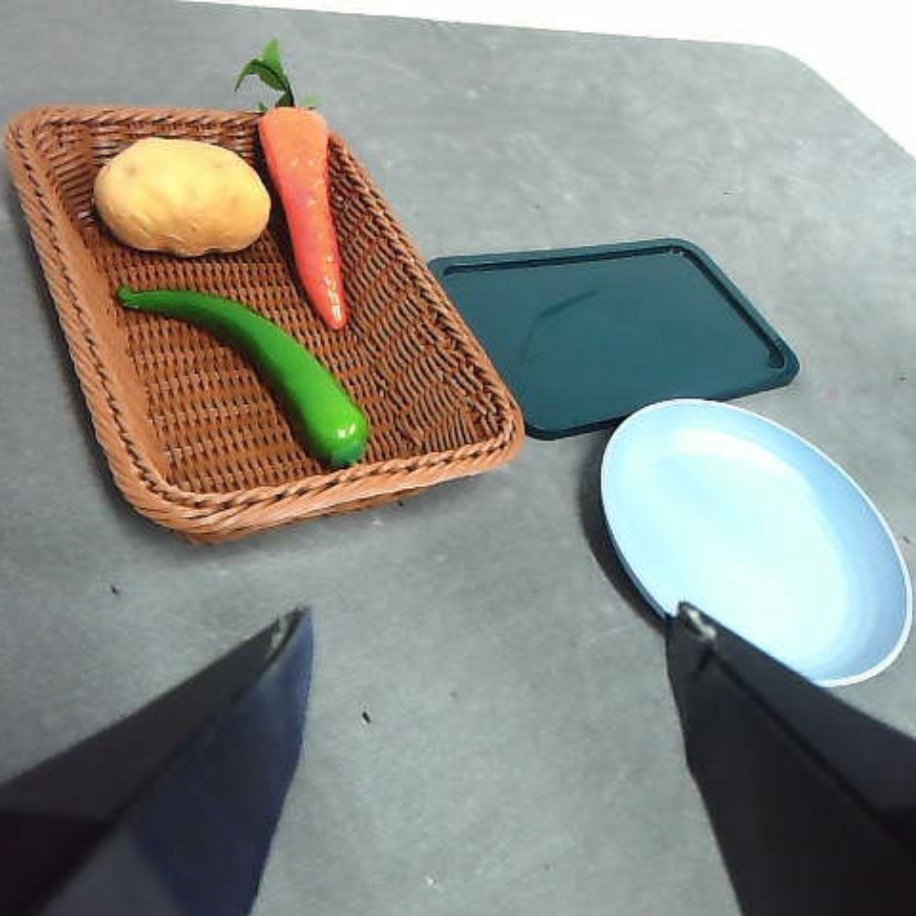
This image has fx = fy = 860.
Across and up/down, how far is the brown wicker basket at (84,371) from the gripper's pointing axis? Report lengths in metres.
Aligning the claw with the brown wicker basket at (84,371) in gripper coordinates takes 0.172 m left and 0.022 m down.
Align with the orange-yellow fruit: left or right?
It's left for the orange-yellow fruit.
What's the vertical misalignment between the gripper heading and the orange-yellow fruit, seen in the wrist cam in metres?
Jog 0.042 m up.
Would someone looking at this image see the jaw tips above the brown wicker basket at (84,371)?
No.
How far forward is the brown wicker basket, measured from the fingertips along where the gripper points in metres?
0.243 m ahead.
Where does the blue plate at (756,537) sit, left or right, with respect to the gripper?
The blue plate? right.
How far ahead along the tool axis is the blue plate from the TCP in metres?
About 0.369 m.
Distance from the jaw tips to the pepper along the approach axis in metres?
Something like 0.322 m.
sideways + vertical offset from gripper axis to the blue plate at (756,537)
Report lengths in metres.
The sideways and vertical offset from the gripper's axis to the blue plate at (756,537) is 0.162 m right and 0.160 m down.
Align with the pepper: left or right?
Pretty sure it's left.
